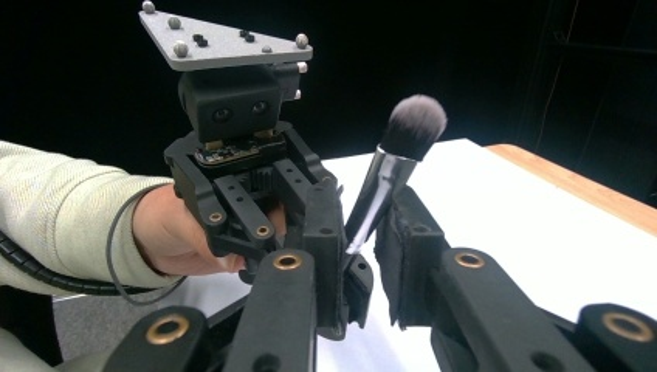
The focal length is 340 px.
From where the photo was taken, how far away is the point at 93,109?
2.773 feet

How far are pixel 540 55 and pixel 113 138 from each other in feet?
4.723

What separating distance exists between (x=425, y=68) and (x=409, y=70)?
2.46 inches

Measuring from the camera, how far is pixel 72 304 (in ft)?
4.046

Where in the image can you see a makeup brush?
(388, 175)

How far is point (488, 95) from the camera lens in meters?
1.342

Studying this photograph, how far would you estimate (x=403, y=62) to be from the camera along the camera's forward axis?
3.793 ft

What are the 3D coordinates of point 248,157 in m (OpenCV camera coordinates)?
(-0.043, -0.015, 0.182)

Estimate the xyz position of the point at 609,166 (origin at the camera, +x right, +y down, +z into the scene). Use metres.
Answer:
(1.082, -0.074, 1.282)

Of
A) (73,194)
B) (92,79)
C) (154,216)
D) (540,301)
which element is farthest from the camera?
(92,79)

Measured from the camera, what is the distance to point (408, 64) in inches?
45.84

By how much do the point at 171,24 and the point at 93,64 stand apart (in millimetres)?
837

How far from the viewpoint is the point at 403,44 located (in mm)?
1124

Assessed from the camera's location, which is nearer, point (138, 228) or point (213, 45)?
point (213, 45)

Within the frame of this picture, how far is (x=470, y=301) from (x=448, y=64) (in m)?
1.316

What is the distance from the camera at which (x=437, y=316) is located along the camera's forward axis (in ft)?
0.240

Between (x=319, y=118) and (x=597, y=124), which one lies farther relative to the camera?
(x=597, y=124)

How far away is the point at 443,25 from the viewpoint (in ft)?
3.739
